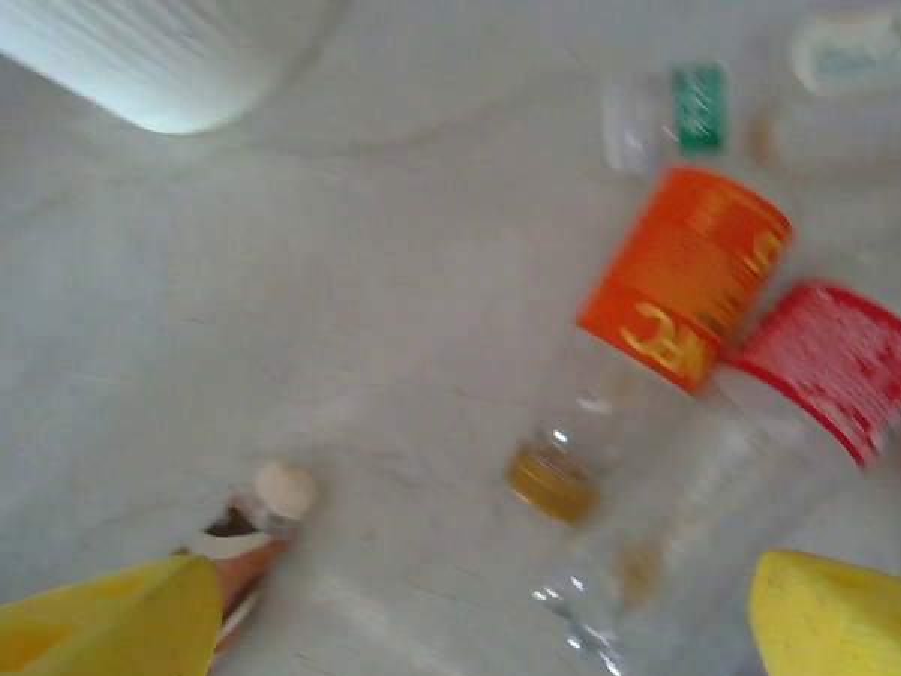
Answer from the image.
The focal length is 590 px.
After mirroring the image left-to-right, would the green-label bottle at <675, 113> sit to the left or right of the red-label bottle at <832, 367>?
right
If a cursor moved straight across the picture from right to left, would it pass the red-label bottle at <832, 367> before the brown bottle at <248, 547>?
yes
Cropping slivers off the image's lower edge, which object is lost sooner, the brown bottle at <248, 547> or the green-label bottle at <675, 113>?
the brown bottle
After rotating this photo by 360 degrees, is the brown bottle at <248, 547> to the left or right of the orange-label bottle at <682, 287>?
left
